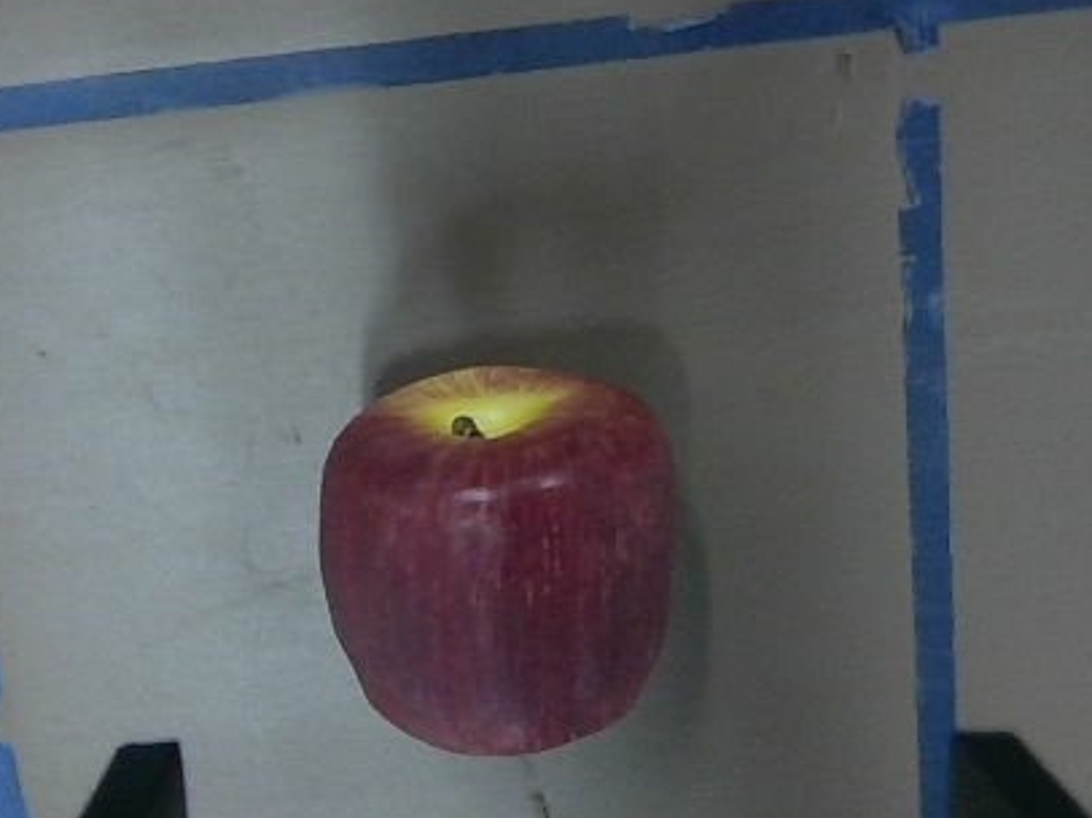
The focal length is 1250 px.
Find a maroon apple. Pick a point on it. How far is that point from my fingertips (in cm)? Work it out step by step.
Where the fingertips would meet: at (558, 764), depth ≈ 16.0 cm
Maroon apple: at (498, 528), depth ≈ 23.2 cm
Ahead = object depth - fingertip depth = 23.2 - 16.0 = 7.2 cm
Right of the fingertips ≈ -0.6 cm
Down from the fingertips ≈ -1.8 cm
Total distance = √(ahead² + right² + down²) = √(7.2² + (-0.6)² + (-1.8)²) = 7.4 cm
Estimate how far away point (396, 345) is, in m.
0.30
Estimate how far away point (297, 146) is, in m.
0.29
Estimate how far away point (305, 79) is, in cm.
28.2
